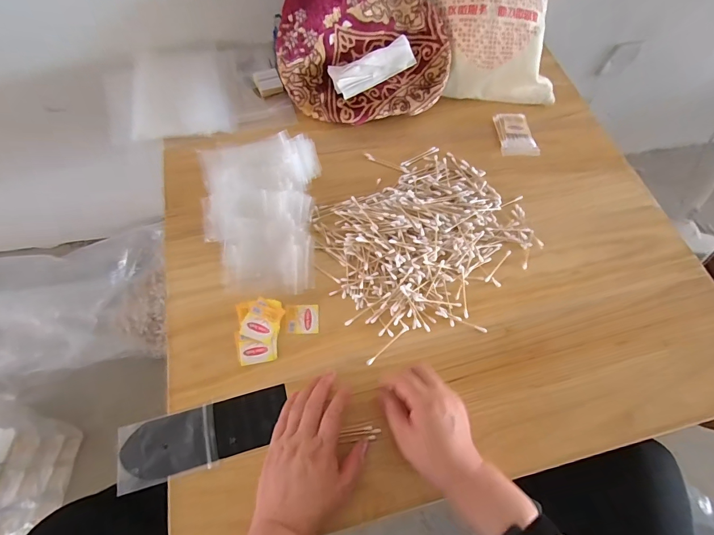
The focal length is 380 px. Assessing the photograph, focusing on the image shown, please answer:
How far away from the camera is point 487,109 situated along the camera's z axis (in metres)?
0.685

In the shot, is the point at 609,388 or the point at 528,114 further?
the point at 528,114

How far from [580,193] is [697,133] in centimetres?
95.5

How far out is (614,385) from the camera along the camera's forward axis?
478 mm

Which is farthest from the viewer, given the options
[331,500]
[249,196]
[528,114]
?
[528,114]

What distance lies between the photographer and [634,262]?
0.557 metres

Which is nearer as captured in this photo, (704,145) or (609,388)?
(609,388)

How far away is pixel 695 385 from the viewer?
18.84 inches

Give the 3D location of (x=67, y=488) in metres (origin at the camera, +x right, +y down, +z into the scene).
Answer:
(-0.620, 0.473, 0.806)

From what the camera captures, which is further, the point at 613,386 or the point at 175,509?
the point at 613,386

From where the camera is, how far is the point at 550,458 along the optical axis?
0.430 metres

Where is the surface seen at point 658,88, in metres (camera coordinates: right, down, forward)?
(0.978, -0.582, 1.223)

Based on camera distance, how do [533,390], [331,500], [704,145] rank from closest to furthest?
[331,500] → [533,390] → [704,145]

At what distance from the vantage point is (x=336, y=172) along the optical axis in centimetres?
61.8

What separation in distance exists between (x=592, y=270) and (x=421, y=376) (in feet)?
1.106

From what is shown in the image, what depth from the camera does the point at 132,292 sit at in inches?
38.78

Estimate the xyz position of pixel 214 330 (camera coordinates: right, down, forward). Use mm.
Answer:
(-181, 80, 478)

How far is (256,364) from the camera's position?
46.3cm

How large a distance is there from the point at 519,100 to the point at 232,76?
1.703ft

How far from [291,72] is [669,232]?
0.646 metres

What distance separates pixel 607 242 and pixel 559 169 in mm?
144

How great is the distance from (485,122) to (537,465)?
1.778 ft

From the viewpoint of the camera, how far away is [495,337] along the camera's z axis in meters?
0.499
